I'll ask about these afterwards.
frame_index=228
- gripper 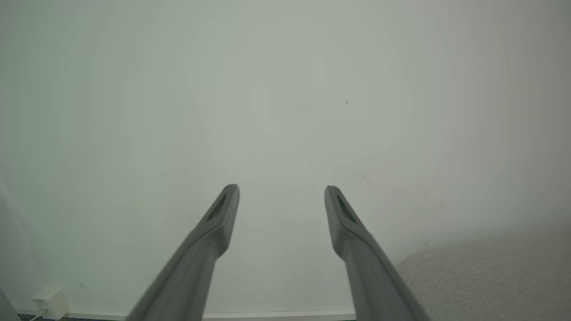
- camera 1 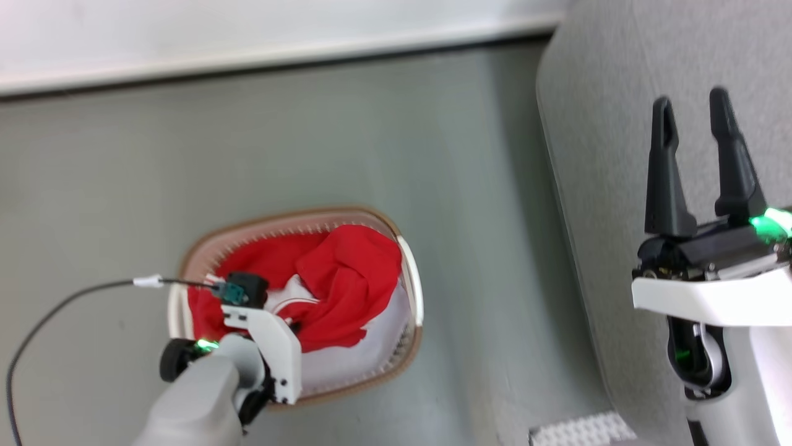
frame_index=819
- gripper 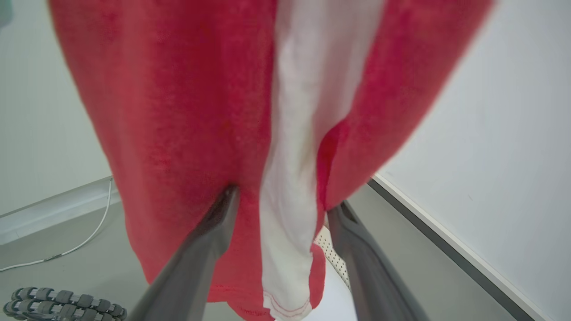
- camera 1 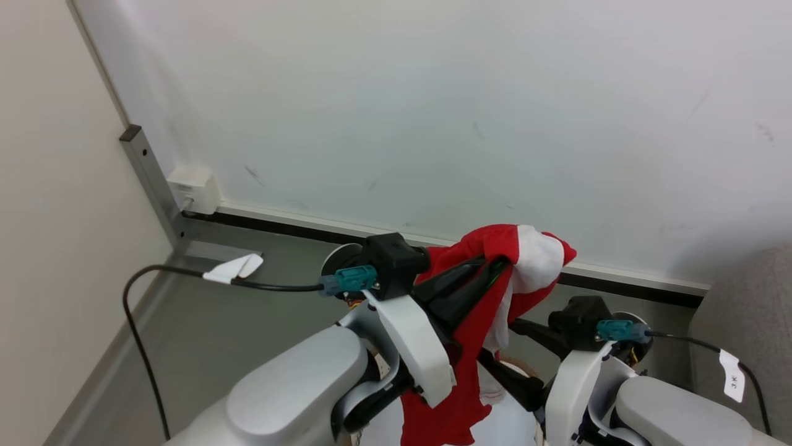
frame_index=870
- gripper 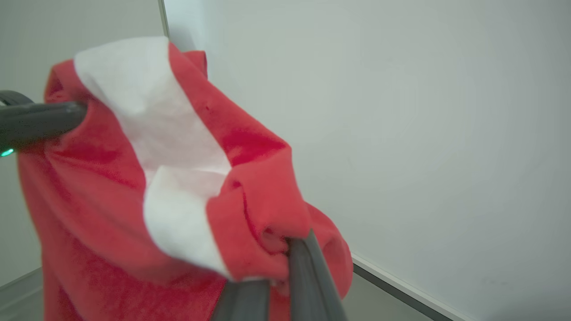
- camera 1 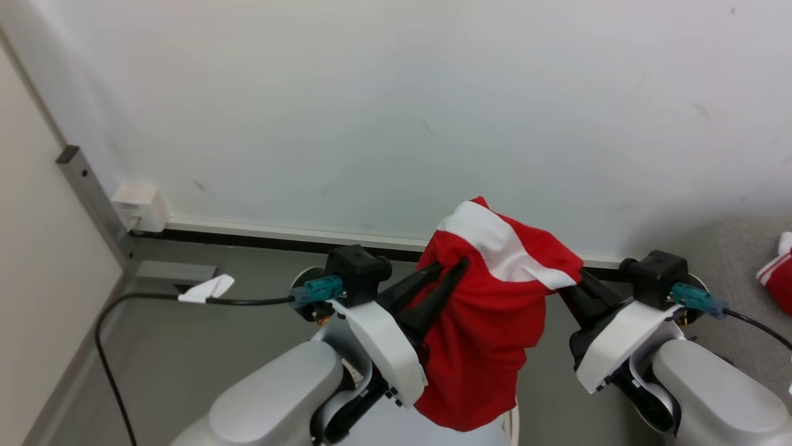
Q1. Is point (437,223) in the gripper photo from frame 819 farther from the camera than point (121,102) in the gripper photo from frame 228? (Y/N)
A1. Y

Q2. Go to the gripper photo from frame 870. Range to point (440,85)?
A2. About 35.8 cm

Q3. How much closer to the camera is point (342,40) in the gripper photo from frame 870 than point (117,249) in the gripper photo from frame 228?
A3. 19.1 cm

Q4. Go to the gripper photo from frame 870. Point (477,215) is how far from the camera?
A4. About 38.6 cm

